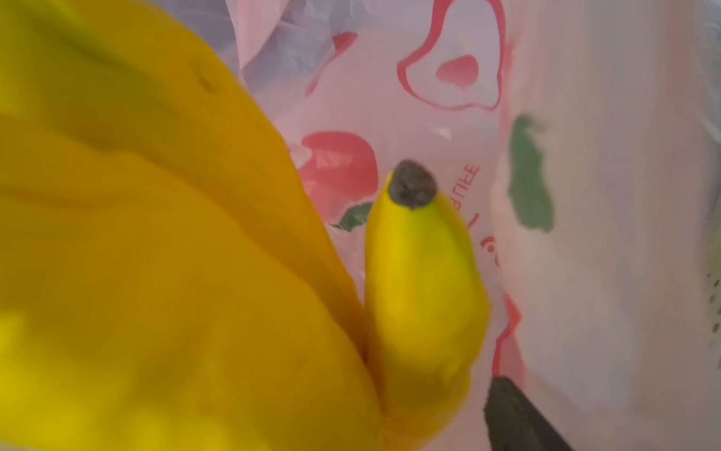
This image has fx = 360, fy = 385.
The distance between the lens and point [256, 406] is 0.064 metres.
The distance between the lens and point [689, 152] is 0.282 metres.
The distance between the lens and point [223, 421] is 0.061 metres.
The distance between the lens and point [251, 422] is 0.063 metres.
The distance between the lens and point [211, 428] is 0.060 metres.
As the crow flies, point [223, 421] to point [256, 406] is 0.005 metres.
